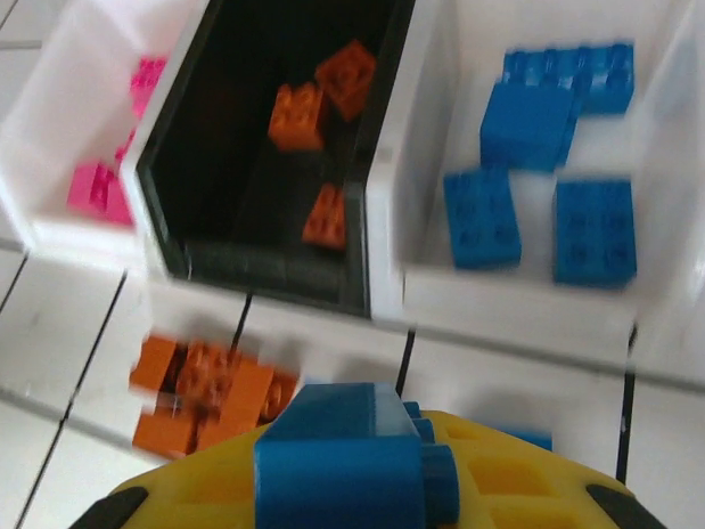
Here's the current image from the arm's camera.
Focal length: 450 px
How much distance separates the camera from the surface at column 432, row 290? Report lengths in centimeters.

Approximately 19.2 centimeters.

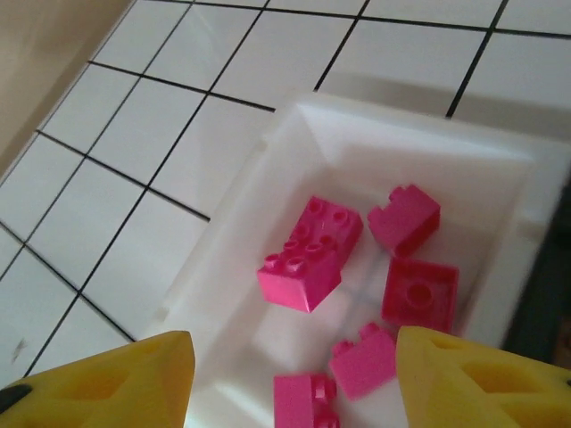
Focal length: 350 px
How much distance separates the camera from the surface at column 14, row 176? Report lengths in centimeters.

Approximately 37.8 centimeters.

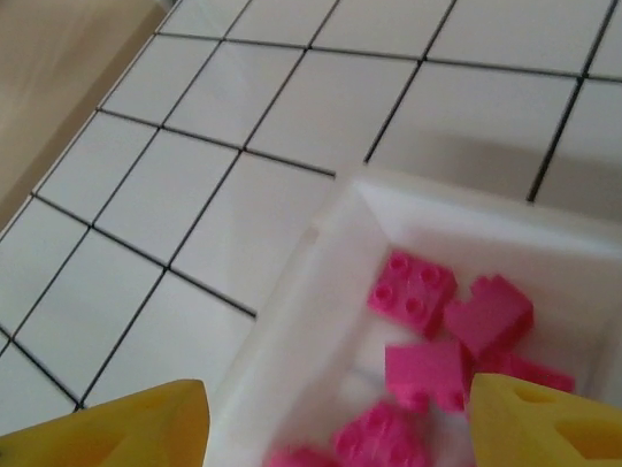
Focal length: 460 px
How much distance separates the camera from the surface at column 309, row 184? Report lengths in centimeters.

Approximately 29.4 centimeters.

